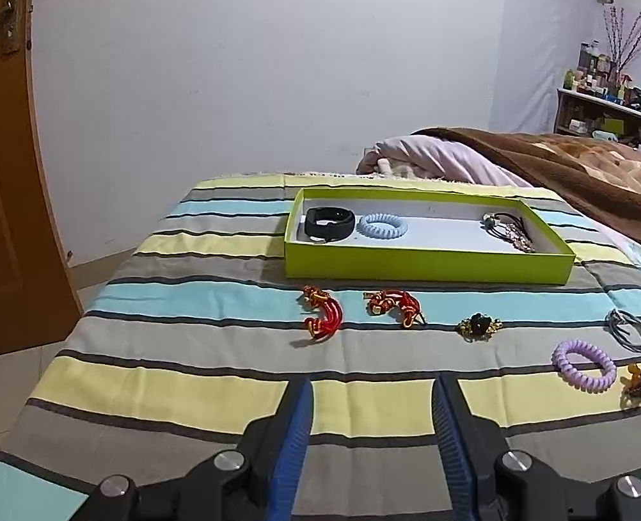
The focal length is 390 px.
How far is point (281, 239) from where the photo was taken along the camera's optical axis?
1.358 ft

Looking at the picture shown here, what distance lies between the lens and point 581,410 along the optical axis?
204 mm

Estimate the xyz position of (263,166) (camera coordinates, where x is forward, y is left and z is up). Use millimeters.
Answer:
(1449, 218, 353)

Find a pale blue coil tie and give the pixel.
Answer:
(381,228)

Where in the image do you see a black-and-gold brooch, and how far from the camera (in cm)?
(479, 326), 27.7 cm

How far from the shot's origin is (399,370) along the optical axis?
0.821 ft

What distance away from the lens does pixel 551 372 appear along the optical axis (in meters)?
0.238

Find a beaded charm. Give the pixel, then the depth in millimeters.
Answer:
(511, 232), 424 millimeters

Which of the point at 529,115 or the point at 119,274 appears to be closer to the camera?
the point at 119,274

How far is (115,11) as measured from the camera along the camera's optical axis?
36.88 inches

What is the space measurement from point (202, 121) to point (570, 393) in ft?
4.352

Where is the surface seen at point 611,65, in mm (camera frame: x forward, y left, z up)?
(1913, -1939, 1407)

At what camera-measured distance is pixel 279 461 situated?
0.255ft

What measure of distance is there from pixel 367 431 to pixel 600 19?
3.107 meters

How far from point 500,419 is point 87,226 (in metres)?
1.397

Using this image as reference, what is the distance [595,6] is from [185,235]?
3078 mm

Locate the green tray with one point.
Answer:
(428,268)

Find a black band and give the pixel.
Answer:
[330,223]

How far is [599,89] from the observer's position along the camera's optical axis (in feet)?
6.359

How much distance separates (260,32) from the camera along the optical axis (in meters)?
1.195

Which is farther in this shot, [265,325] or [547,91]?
[547,91]

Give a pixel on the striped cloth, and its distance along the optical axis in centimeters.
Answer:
(172, 388), 23.3 centimeters

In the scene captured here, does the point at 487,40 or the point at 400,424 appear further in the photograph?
the point at 487,40
